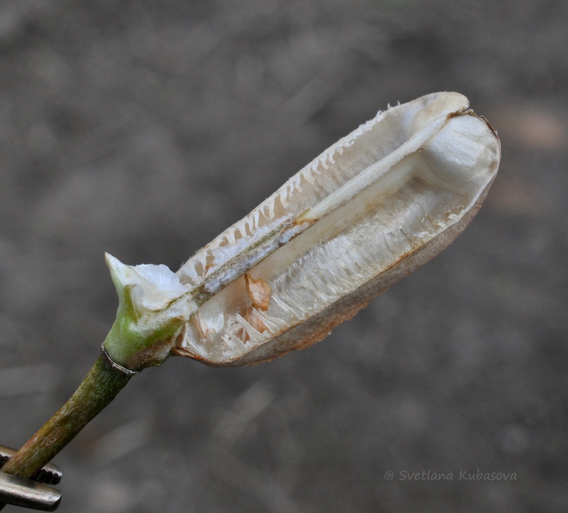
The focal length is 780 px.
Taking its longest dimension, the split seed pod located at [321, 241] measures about 48 mm.
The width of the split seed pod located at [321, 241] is 16 mm.
